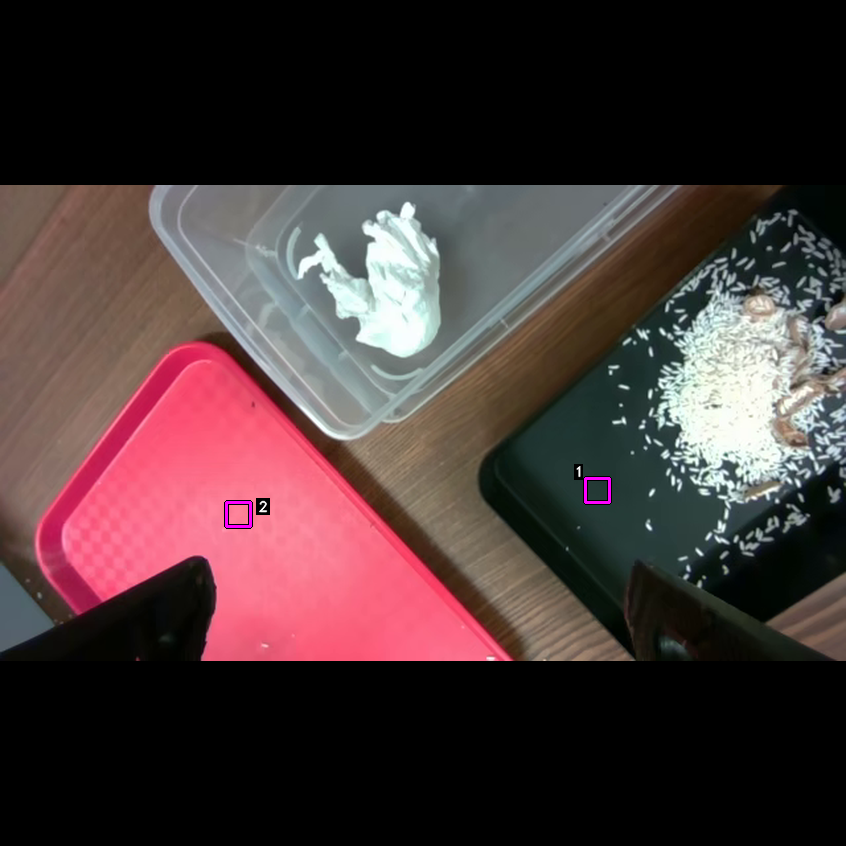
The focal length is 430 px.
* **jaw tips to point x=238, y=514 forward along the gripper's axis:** 23.1 cm.
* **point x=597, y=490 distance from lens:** 30.7 cm.
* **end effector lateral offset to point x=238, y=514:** 15.8 cm to the left.
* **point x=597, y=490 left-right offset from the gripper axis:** 12.6 cm to the right.
